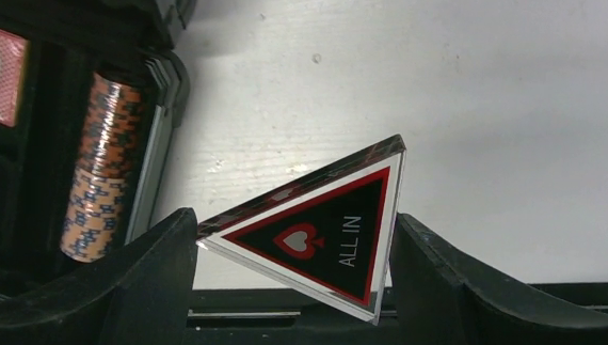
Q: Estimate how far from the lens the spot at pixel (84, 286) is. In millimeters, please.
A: 84 millimeters
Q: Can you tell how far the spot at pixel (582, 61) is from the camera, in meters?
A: 0.296 meters
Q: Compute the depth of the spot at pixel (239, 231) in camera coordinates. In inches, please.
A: 5.4 inches
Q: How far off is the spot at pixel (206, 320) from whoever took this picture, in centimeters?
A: 39.4 centimeters
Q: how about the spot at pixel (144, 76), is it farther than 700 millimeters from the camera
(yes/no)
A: No
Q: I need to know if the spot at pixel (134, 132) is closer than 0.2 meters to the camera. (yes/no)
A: No
